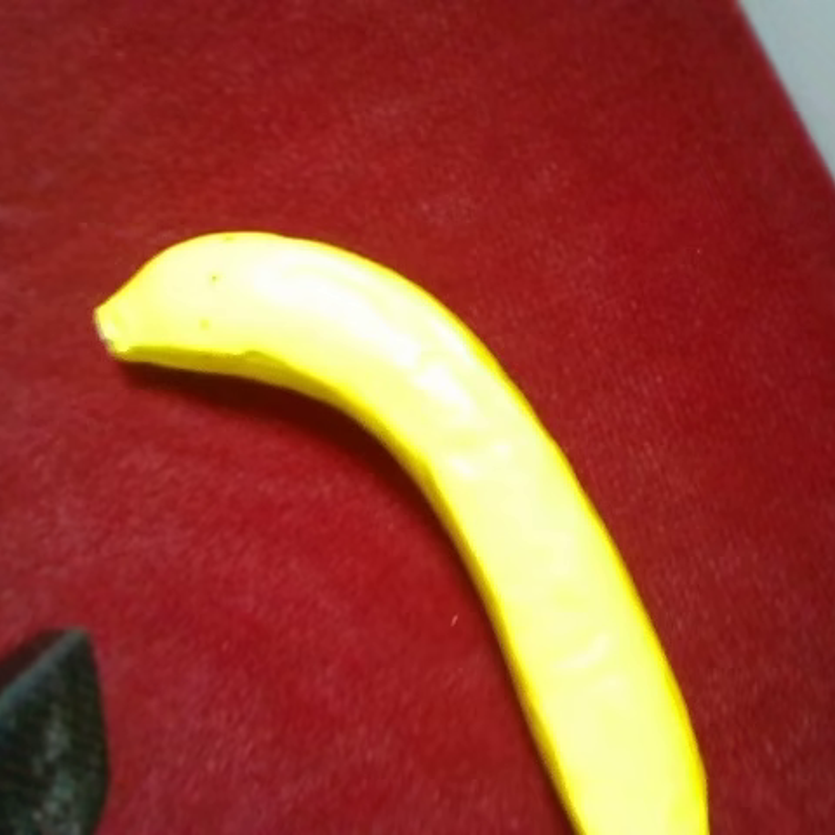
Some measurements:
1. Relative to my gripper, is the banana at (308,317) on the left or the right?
left
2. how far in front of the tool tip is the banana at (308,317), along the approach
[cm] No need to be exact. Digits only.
12
